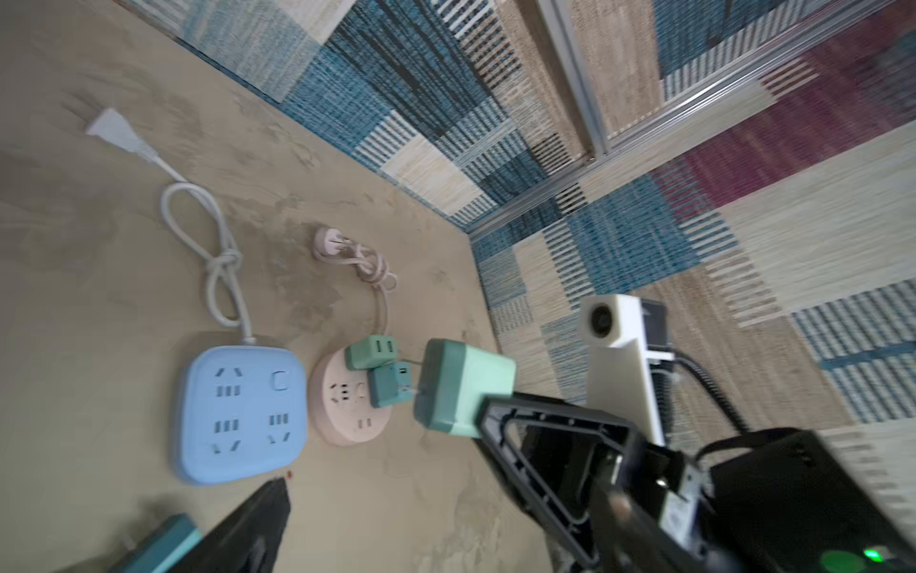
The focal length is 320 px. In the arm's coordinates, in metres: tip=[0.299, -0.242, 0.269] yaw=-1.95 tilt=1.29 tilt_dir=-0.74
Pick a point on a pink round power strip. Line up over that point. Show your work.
Pink round power strip: pixel (348, 420)
Going straight down, the gripper lands at: (143, 510)
Offset right in the picture ≈ 0.138 m
Offset up in the picture ≈ 0.079 m
Picture right, in the arm's axes = (cos(yaw), sin(yaw)) = (cos(-1.95), sin(-1.95)) = (-0.370, -0.929)
Picture up, in the arm's axes = (-sin(yaw), cos(yaw)) = (0.929, -0.370)
Move = offset right × picture right + offset up × picture up = 0.138 × (-0.370, -0.929) + 0.079 × (0.929, -0.370) = (0.022, -0.157) m
Goal = tip + move = (0.299, -0.242) + (0.022, -0.157) = (0.321, -0.399) m
Distance to move = √(0.022² + (-0.157)²) = 0.159 m
Lined up already (within 0.02 m)? 0.159 ≥ 0.02, so no
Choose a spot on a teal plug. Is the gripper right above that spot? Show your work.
Teal plug: pixel (370, 353)
Going straight down, the gripper lands at: (143, 510)
Offset right in the picture ≈ 0.121 m
Offset up in the picture ≈ 0.132 m
Picture right, in the arm's axes = (cos(yaw), sin(yaw)) = (cos(-1.95), sin(-1.95)) = (-0.370, -0.929)
Picture up, in the arm's axes = (-sin(yaw), cos(yaw)) = (0.929, -0.370)
Move = offset right × picture right + offset up × picture up = 0.121 × (-0.370, -0.929) + 0.132 × (0.929, -0.370) = (0.078, -0.161) m
Goal = tip + move = (0.299, -0.242) + (0.078, -0.161) = (0.377, -0.403) m
Distance to move = √(0.078² + (-0.161)²) = 0.179 m
Lined up (within 0.02 m)? 0.179 ≥ 0.02, so no
